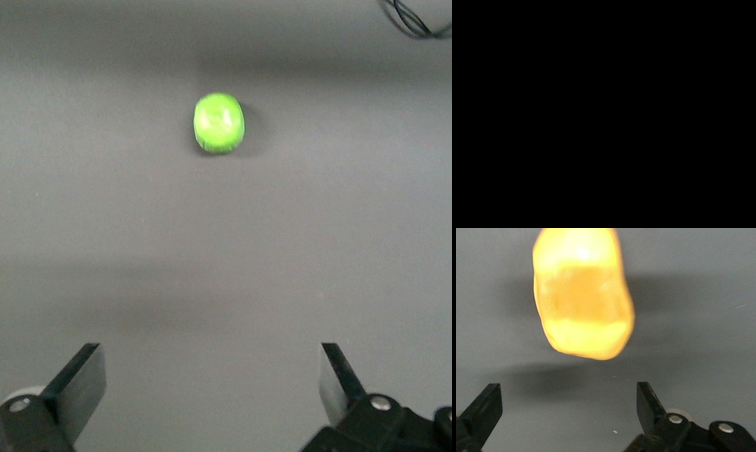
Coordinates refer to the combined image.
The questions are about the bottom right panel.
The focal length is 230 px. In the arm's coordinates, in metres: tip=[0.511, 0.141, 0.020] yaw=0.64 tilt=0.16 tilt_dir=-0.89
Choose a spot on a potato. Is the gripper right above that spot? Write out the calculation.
Potato: at (583, 285)
Where the gripper would land: (571, 378)
Offset right in the picture ~ 0.012 m
Offset up in the picture ~ 0.081 m
Picture right, in the arm's axes = (cos(yaw), sin(yaw)) = (cos(0.64), sin(0.64)) = (0.802, 0.597)
Picture up, in the arm's axes = (-sin(yaw), cos(yaw)) = (-0.597, 0.802)
Move = offset right * picture right + offset up * picture up = 0.012 * (0.802, 0.597) + 0.081 * (-0.597, 0.802) = (-0.039, 0.072) m
New position = tip + move = (0.511, 0.141) + (-0.039, 0.072) = (0.472, 0.213) m
Distance to move = sqrt((-0.039)**2 + 0.072**2) = 0.082 m
Lined up (within 0.02 m)? 0.082 >= 0.02, so no
